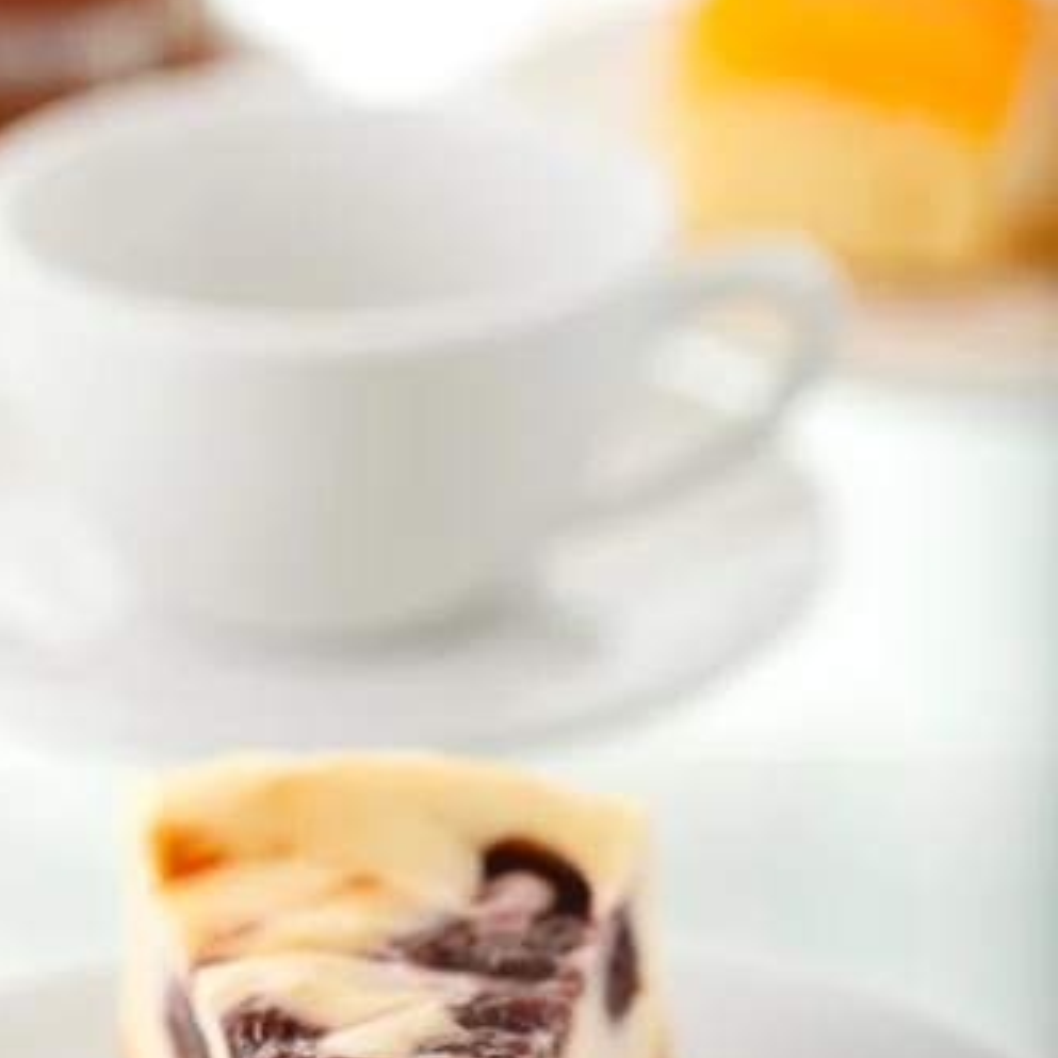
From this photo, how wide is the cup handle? 0.022 m
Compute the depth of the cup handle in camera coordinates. 0.672 m
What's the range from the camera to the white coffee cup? 0.624 m
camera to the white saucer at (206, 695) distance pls 0.635 m
